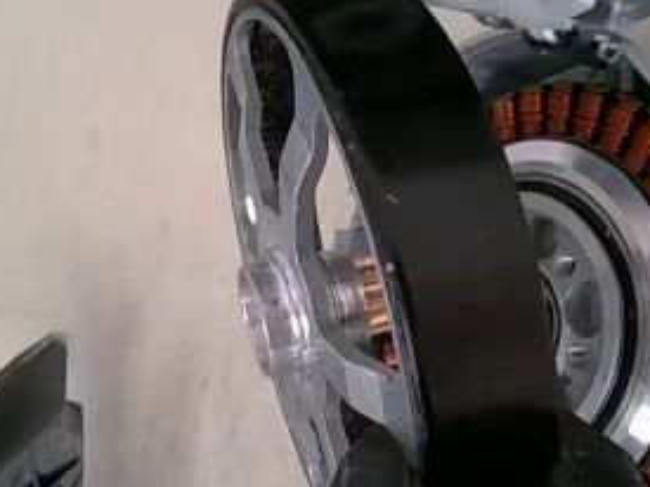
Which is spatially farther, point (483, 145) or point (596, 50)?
point (596, 50)

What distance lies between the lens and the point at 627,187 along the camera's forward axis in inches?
5.17

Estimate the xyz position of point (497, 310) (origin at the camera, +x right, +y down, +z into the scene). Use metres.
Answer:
(0.015, 0.006, 0.080)

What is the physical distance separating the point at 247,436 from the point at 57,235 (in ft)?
0.516

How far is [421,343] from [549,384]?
0.012 m

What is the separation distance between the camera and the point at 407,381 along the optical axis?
0.265ft

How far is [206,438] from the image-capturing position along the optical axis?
28.0cm

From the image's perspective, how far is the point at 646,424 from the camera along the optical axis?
126 mm

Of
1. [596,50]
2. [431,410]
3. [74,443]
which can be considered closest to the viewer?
[431,410]

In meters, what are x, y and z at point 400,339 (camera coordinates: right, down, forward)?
(0.007, 0.008, 0.080)

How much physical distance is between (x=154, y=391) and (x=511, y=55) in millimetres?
204

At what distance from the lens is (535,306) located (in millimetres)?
81

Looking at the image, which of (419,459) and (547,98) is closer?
(419,459)

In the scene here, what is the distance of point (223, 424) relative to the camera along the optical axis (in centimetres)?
27.3

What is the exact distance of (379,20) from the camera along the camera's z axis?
92 millimetres

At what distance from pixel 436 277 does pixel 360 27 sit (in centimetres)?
2.7

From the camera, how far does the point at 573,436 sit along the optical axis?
0.083 metres

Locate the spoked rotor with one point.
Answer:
(377, 256)
